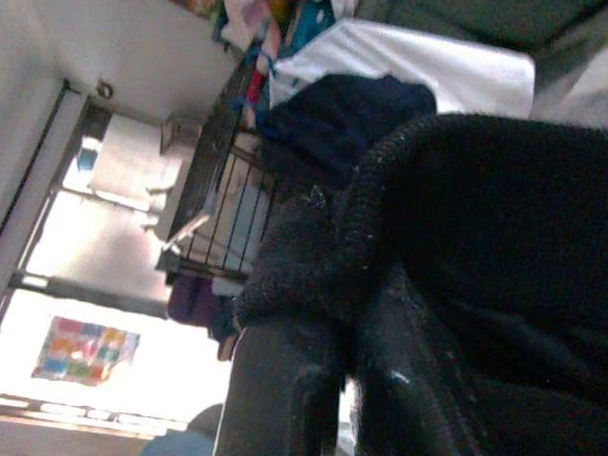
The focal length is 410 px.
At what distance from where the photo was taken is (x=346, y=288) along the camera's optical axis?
0.064m

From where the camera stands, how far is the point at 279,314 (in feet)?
0.207

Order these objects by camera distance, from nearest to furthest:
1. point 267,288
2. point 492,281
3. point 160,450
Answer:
point 267,288
point 492,281
point 160,450

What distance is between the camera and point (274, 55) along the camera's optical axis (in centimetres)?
145.8

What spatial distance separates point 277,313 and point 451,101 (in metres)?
0.987

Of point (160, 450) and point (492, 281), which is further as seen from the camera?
point (160, 450)

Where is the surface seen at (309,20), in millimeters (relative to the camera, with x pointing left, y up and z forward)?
(-17, 665, 1295)

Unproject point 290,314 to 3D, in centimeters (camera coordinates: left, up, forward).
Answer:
(0.2, -1.3, 6.3)

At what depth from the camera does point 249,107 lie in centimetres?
95.6

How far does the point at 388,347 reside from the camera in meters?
0.059

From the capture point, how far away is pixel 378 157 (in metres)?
0.073

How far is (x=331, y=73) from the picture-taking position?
88.6cm

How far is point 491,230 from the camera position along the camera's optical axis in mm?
87

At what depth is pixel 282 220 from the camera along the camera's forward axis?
83mm

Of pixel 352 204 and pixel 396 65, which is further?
pixel 396 65

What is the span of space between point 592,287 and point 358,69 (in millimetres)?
906

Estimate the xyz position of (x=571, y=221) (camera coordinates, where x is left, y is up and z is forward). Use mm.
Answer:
(-55, 1, 83)

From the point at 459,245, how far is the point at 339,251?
1.44 inches

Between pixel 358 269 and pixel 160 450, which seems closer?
pixel 358 269

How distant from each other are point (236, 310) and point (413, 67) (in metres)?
0.951

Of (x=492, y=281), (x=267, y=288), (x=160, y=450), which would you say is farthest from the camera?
(x=160, y=450)

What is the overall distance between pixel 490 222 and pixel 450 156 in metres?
0.019

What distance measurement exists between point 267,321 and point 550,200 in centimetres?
6.2
